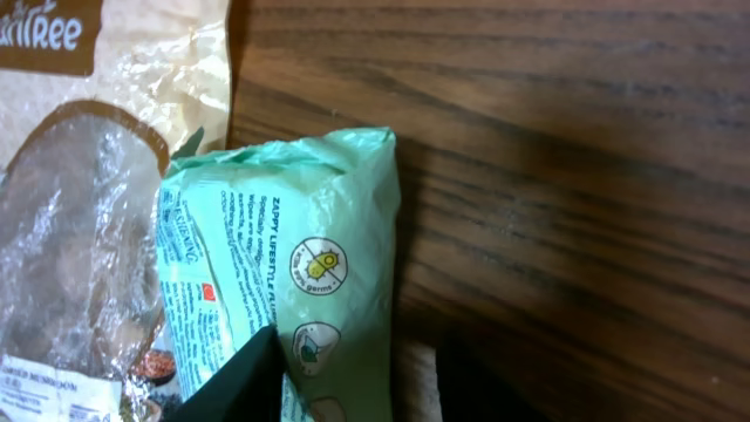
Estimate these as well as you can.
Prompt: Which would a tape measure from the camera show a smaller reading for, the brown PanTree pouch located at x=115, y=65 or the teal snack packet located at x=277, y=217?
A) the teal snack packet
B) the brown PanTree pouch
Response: A

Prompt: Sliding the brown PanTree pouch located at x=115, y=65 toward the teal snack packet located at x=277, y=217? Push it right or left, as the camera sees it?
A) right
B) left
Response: A

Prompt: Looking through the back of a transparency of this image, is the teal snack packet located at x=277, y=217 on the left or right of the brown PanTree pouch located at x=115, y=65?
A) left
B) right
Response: A

